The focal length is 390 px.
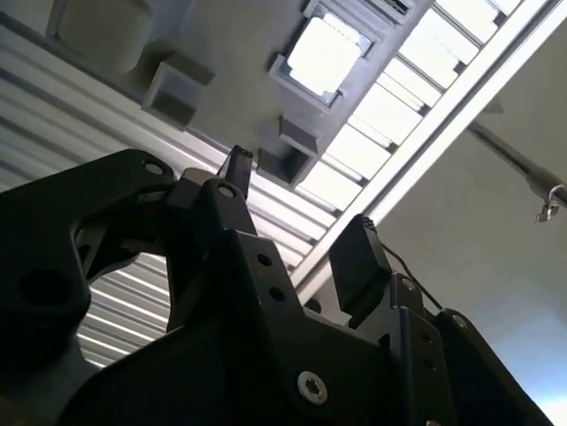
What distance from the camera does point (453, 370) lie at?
0.10 metres

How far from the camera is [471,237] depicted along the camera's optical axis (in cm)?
141.2

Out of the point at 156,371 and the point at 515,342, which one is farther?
the point at 515,342

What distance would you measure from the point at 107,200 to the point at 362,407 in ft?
0.22

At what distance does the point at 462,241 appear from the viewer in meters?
1.42

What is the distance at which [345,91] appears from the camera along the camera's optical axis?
0.30 meters

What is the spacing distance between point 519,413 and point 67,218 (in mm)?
104

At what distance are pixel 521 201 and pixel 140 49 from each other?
57.72 inches

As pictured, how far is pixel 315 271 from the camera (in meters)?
0.41

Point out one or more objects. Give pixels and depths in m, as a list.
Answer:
- cpu (324, 50): 0.272 m

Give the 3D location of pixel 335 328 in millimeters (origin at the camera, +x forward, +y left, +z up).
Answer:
(82, -11, -25)

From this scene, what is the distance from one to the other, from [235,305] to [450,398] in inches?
1.84

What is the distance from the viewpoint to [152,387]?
0.06m

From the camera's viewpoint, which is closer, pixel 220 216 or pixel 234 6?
pixel 220 216

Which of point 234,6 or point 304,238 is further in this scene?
point 304,238

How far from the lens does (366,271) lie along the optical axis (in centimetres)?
12.6

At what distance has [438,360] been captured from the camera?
3.32 inches

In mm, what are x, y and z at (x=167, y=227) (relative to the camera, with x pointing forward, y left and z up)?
(101, 30, -4)
